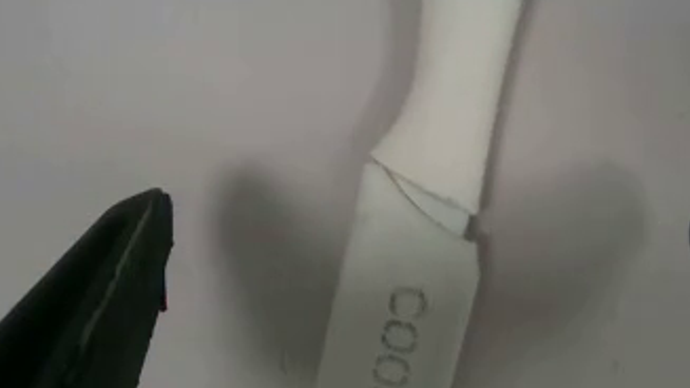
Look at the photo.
1. Checking: how far is the knife at 420,351 from my camera right now, in cm? No need to be exact. Spell it out.
sixteen centimetres
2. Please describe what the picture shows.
A knife-like utensil with a white handle and a flat, lettered grey section lies on a pale surface, with a dark gripper finger at the left and soft shadows around it.
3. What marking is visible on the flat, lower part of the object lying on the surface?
Dark outlined characters resembling "COO" run along it.
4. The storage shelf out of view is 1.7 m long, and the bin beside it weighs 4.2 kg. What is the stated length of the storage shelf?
1.7 m
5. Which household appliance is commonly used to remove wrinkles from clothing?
An iron
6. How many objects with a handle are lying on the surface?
One
